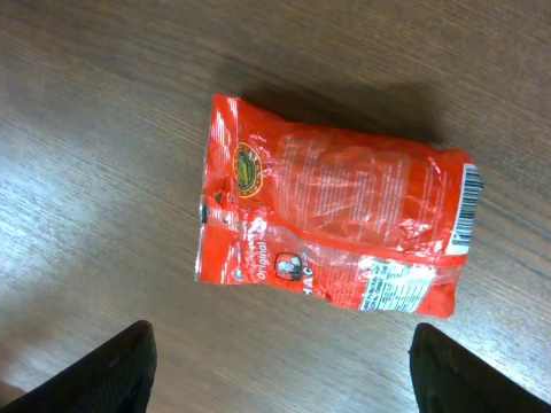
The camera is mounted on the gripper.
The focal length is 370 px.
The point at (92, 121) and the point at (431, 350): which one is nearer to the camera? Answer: point at (431, 350)
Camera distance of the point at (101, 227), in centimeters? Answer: 25.9
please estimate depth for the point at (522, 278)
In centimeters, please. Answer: 21.3
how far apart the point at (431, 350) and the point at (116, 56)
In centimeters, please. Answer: 23.2
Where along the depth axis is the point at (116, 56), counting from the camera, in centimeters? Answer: 22.8
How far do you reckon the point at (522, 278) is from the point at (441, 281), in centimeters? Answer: 6.6
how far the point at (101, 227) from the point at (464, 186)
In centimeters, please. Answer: 22.7
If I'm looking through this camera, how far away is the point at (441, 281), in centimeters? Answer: 18.6
